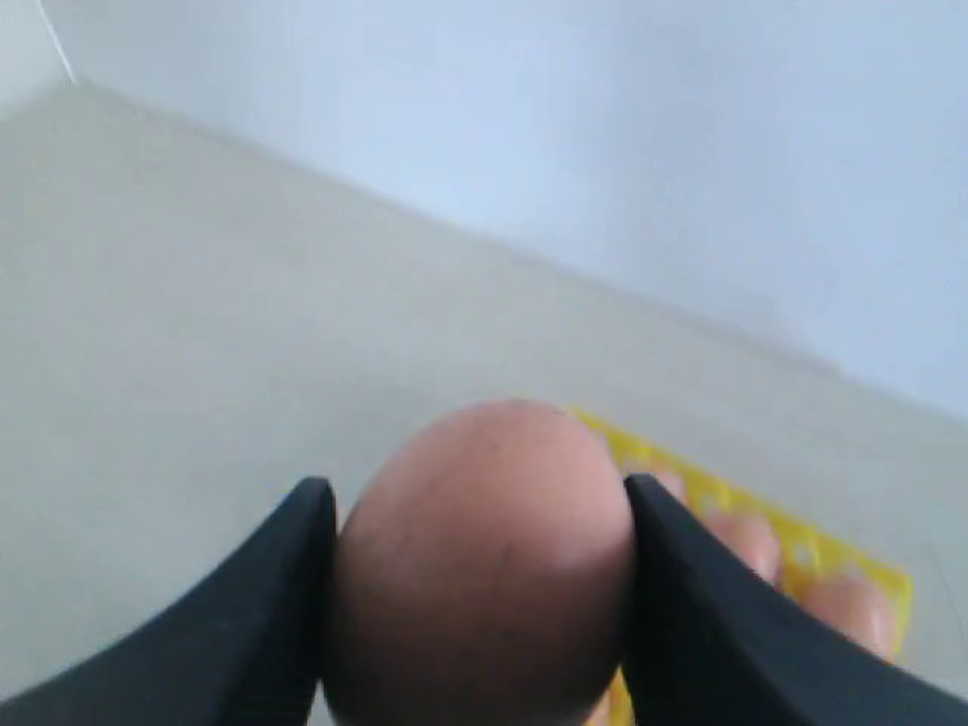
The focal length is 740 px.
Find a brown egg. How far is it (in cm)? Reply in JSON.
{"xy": [486, 567], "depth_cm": 8.8}
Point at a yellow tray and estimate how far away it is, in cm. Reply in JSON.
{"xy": [811, 552], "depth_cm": 44.8}
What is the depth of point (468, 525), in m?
0.09
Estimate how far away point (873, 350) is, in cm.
48.4
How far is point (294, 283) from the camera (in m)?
0.65
